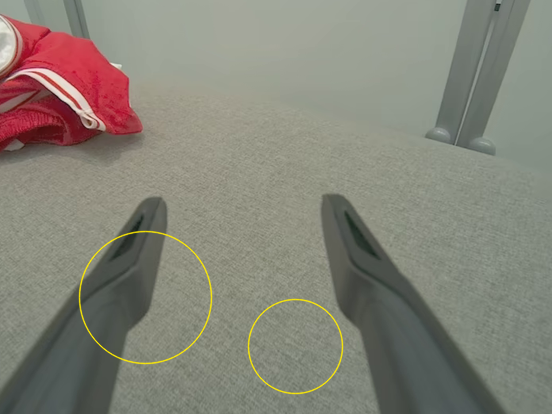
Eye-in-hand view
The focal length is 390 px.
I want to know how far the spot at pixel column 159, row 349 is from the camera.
20.1 centimetres

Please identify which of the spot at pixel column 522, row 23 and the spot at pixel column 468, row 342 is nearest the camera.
the spot at pixel column 468, row 342

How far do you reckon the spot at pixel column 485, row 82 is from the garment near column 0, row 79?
63.1 centimetres

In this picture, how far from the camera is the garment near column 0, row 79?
31.4 centimetres

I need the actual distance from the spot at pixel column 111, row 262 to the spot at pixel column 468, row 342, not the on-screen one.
18.7 centimetres

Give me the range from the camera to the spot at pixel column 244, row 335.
20.7 centimetres

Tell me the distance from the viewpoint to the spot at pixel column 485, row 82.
60.4 centimetres

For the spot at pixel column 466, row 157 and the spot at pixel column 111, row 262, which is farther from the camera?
the spot at pixel column 466, row 157

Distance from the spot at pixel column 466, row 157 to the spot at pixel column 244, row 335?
26.6 centimetres

